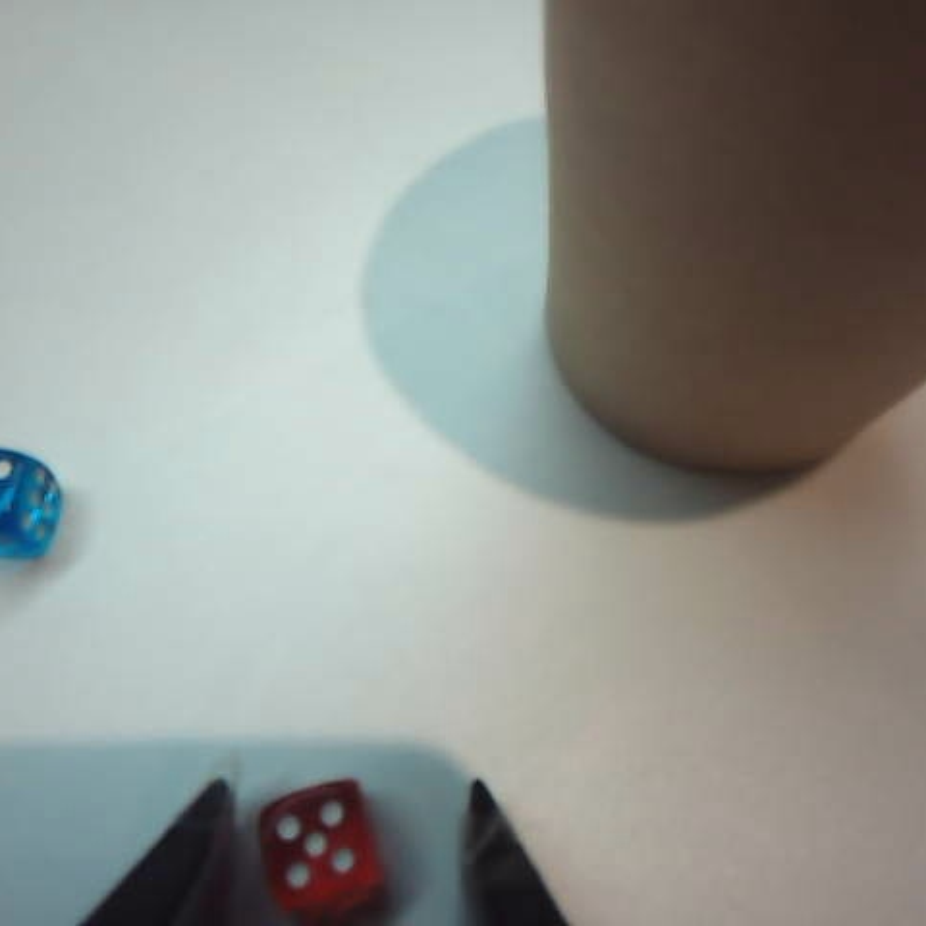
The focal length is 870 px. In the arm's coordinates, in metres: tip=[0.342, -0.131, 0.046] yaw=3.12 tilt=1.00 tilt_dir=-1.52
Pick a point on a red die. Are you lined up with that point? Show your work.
Red die: pixel (319, 844)
Going straight down, the gripper lands at: (347, 817)
Offset right in the image ≈ -0.002 m
Offset up in the image ≈ -0.003 m
Image right, in the arm's axes = (cos(yaw), sin(yaw)) = (cos(3.12), sin(3.12)) = (-1.000, 0.022)
Image up, in the arm's axes = (-sin(yaw), cos(yaw)) = (-0.022, -1.000)
Move = offset right × image right + offset up × image up = -0.002 × (-1.000, 0.022) + (-0.003) × (-0.022, -1.000) = (0.002, 0.003) m
Goal = tip + move = (0.342, -0.131) + (0.002, 0.003) = (0.344, -0.128) m
Length of the move = √(0.002² + 0.003²) = 0.004 m
Lined up (within 0.02 m)? 0.004 < 0.02, so yes
